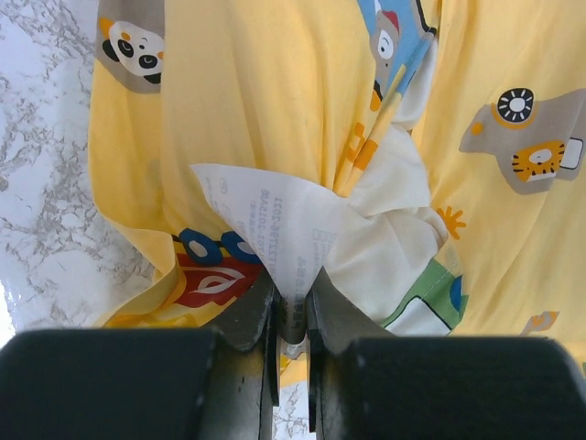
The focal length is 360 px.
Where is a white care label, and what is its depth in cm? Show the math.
Position in the image: (287, 217)
Edges: (253, 249), (342, 198)
Size in the image = sqrt((342 - 253)**2 + (249 - 198)**2) = 103 px
Real size ~ 3.2 cm
Depth = focal length * real size / size in the image = 360 * 3.2 / 103 = 11.2 cm
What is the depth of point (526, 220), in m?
0.177
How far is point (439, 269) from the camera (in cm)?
15.7
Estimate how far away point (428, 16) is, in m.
0.153
